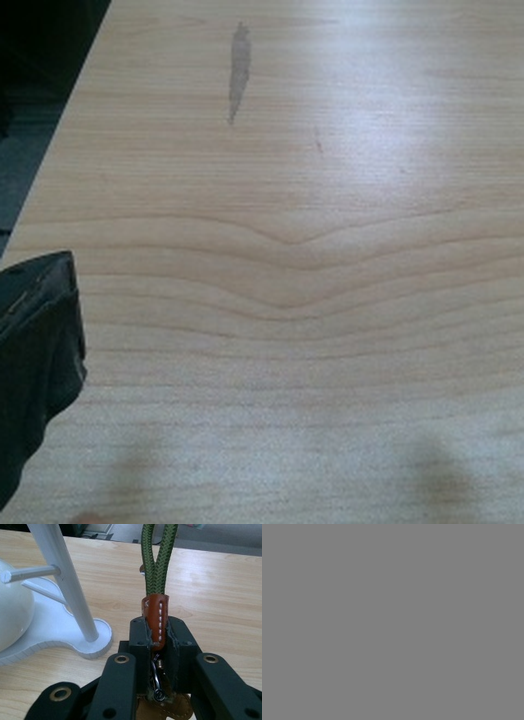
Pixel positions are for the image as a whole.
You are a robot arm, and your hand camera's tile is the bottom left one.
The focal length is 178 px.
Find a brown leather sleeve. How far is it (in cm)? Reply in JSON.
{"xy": [156, 615], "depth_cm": 9.6}
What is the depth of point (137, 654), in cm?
7.8
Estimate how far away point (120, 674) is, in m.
0.064
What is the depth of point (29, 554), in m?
0.385
